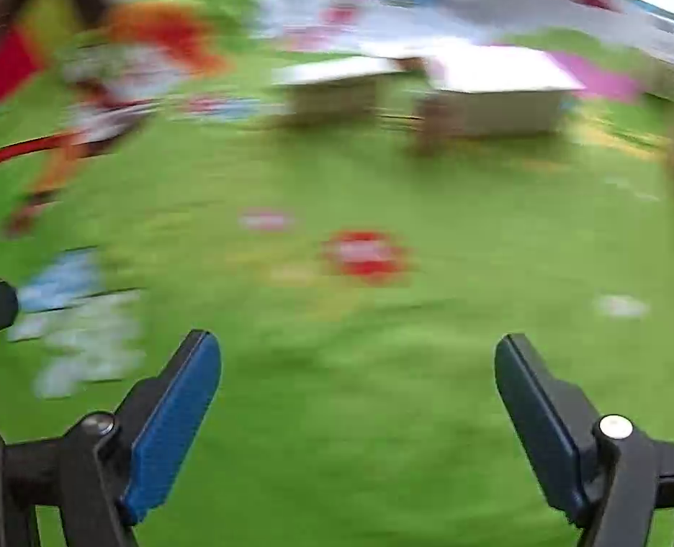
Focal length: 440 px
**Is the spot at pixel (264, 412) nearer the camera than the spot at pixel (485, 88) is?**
Yes.

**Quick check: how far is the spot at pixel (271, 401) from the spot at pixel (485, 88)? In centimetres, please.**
21.5 centimetres.

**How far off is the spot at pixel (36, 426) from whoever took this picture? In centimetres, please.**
16.5 centimetres.

